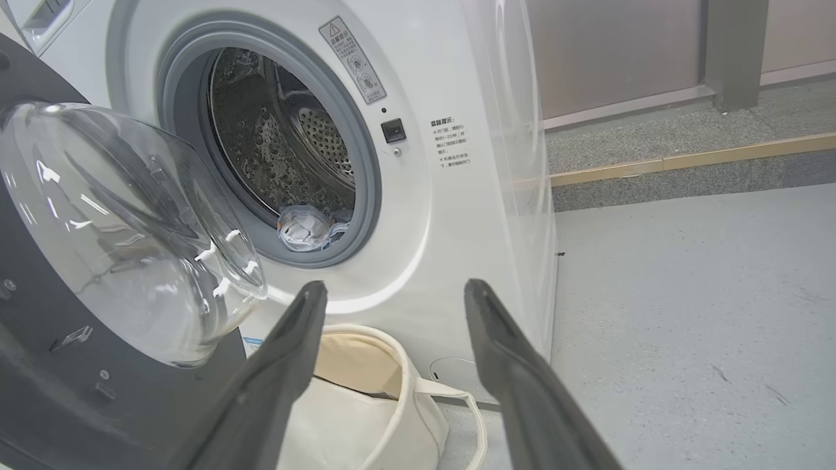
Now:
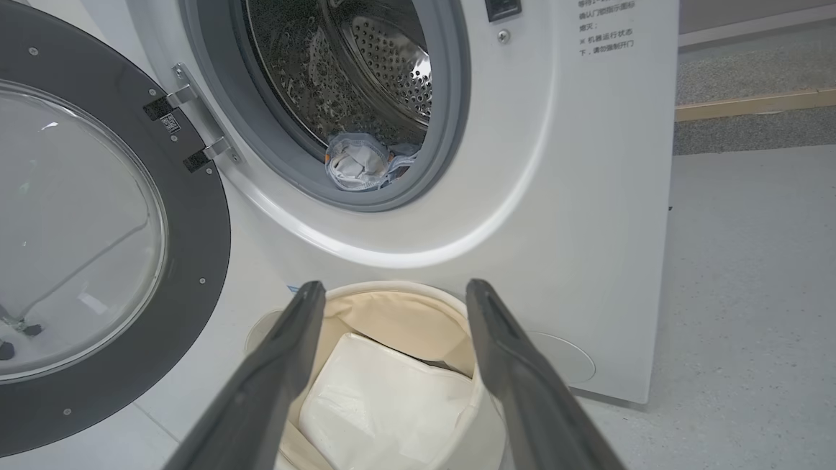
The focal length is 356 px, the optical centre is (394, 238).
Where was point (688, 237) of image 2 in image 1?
[576, 275]
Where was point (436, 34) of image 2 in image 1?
[354, 147]
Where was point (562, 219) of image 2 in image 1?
[451, 269]
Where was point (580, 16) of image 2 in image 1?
[437, 145]
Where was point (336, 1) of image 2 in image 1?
[284, 95]
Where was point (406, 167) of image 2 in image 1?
[342, 232]
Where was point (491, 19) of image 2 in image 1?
[388, 141]
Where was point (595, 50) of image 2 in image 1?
[449, 164]
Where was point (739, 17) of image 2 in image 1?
[609, 100]
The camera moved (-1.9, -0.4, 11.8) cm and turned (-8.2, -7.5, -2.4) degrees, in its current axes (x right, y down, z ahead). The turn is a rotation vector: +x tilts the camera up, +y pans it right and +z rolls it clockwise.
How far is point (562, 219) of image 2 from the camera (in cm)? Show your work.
Match in image 1: (451, 269)
Lens distortion: small
Corrected for the turn = (451, 269) rotated by (8.2, 7.5, 2.4) degrees = (500, 221)
Shift in x = 500 - 562 = -62 px
Pixels from centre = 500 - 394 = 106 px
Depth = (focal length * move right - pixels from centre * move ahead) / shift = (356 * (-1.9) - 106 * 11.8) / (-62) = (-676.4 - 1250.8) / (-62) = -1927.2 / (-62) = 31.1 cm
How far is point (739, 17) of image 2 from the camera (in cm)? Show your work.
Match in image 1: (609, 100)
Lens distortion: too large to triangulate
Depth by eye ~ 83.0 cm
